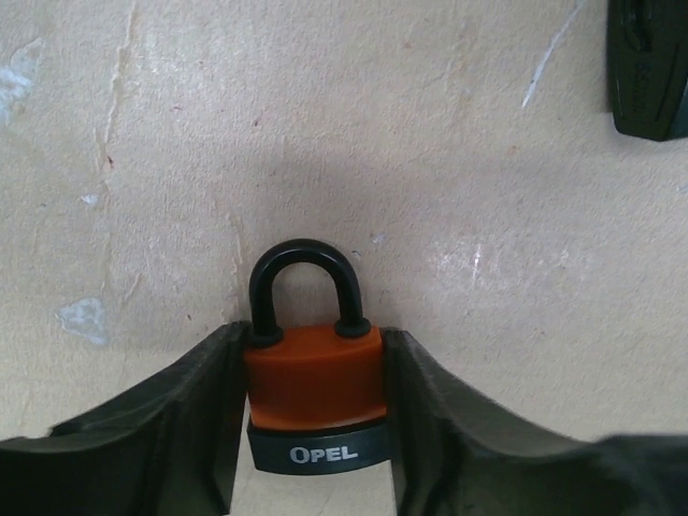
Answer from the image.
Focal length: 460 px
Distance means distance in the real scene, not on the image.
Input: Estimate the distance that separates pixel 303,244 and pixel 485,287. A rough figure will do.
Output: The real-world distance between pixel 303,244 and pixel 485,287 is approximately 6 centimeters.
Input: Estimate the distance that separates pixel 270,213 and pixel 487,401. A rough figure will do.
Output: The real-world distance between pixel 270,213 and pixel 487,401 is approximately 8 centimeters.
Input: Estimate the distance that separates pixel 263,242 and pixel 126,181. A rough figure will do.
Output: The real-world distance between pixel 263,242 and pixel 126,181 is approximately 4 centimeters.
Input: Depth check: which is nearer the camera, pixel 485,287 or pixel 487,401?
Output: Weighing pixel 485,287 against pixel 487,401 for camera distance, the nearer is pixel 487,401.
